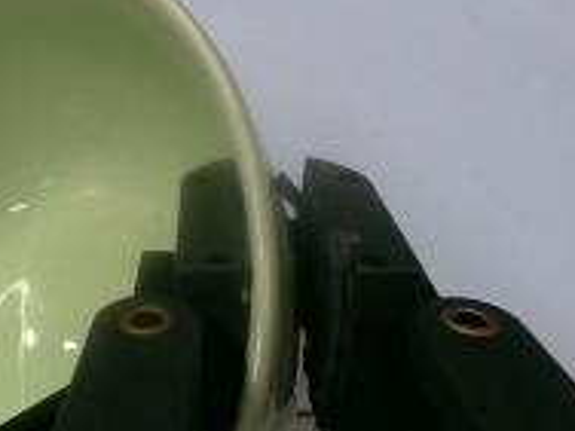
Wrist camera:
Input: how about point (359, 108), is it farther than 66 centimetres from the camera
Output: no
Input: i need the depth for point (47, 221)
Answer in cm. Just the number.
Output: 16.9
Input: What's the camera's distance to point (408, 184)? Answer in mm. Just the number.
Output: 261
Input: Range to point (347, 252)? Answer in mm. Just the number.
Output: 80
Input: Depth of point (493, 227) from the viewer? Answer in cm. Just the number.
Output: 25.1
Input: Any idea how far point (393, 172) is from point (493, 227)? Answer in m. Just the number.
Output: 0.041
